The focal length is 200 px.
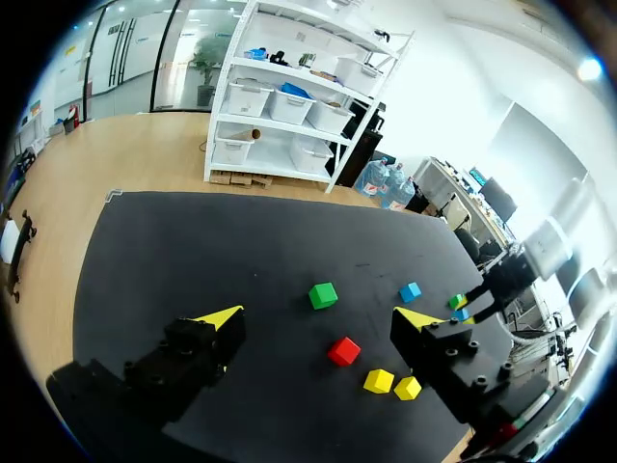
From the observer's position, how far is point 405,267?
466 millimetres

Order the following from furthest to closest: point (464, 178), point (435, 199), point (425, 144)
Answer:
point (435, 199) → point (425, 144) → point (464, 178)

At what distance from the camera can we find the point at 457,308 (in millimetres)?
337

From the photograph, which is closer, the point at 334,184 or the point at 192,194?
the point at 192,194

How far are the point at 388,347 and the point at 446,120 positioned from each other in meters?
2.91

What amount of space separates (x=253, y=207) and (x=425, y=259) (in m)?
0.48

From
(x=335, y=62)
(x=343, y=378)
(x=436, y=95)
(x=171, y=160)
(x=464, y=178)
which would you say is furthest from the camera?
(x=464, y=178)

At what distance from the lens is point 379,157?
7.537 feet

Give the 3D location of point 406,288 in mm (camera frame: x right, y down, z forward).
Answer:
(184, 110, 384)

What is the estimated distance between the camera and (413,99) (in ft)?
5.79

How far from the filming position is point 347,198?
202.1cm

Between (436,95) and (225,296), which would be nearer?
(225,296)

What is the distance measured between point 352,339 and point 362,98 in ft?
5.05

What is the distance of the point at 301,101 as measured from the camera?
3.825 feet

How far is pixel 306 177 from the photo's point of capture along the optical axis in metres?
1.71

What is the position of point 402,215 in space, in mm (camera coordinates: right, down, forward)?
(286, -68, 644)

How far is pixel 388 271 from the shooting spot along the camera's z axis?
43.2 cm

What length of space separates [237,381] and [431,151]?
307.4 centimetres

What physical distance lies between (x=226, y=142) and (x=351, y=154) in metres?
1.15

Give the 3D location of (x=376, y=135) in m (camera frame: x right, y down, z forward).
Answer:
(0.553, -0.946, 1.698)

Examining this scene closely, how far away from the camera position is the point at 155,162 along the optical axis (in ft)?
4.25

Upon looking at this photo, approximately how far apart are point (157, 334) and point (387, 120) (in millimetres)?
2487

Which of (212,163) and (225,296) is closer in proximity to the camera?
(225,296)
